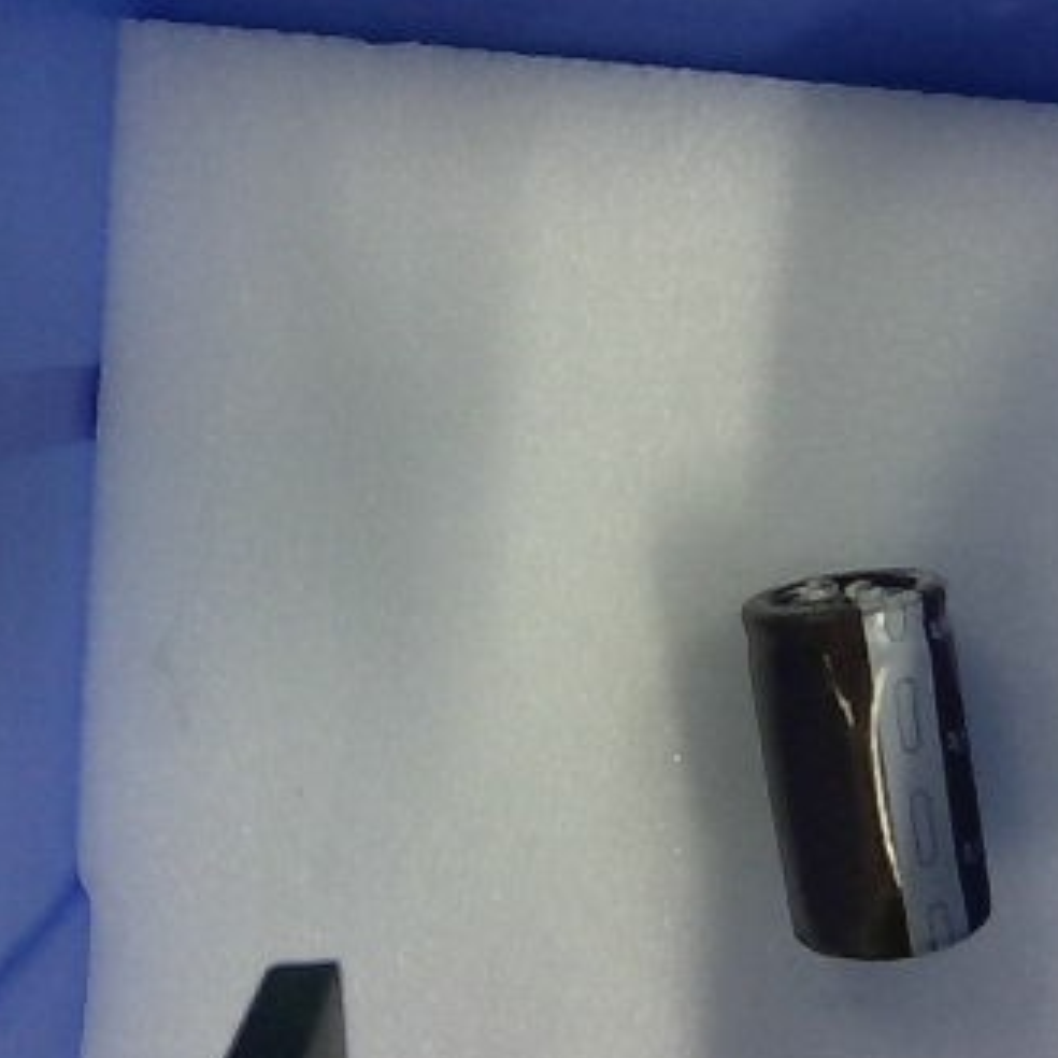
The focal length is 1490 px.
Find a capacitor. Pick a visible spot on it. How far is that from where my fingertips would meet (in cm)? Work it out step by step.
Where the fingertips would meet: at (707, 1012), depth ≈ 16.0 cm
Capacitor: at (856, 669), depth ≈ 22.9 cm
Ahead = object depth − fingertip depth = 22.9 − 16.0 = 6.9 cm
Right of the fingertips ≈ 2.8 cm
Down from the fingertips ≈ -2.7 cm
Distance = √(ahead² + right² + down²) = √(6.9² + 2.8² + (-2.7)²) = 7.9 cm
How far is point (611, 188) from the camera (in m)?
0.243
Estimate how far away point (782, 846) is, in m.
0.243
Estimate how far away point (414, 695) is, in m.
0.250
